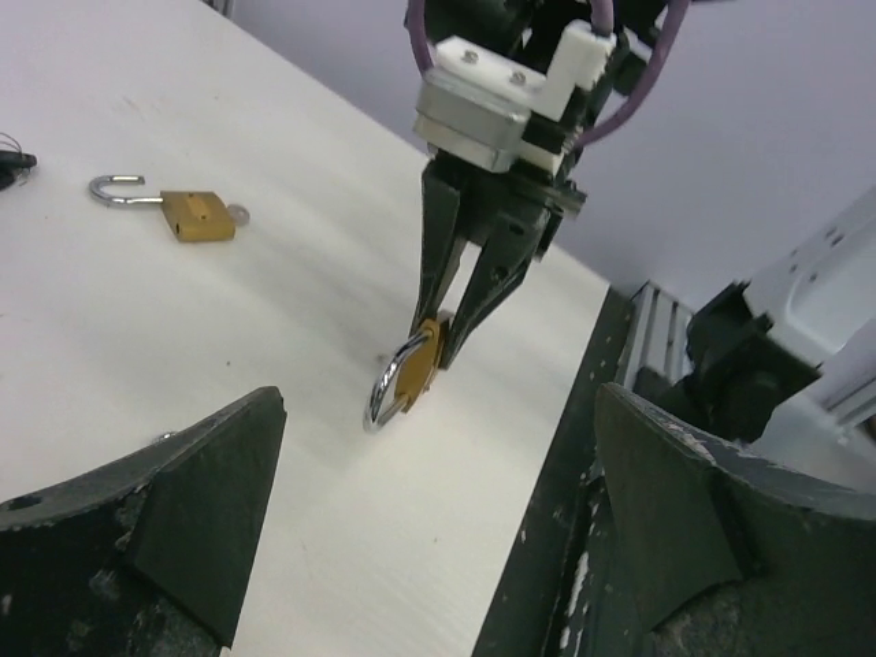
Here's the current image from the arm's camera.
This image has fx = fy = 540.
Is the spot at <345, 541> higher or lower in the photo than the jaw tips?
Lower

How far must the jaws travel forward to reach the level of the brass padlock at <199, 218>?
0.228 metres

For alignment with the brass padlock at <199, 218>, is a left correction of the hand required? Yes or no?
Yes

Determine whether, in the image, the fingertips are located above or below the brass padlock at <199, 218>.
Below

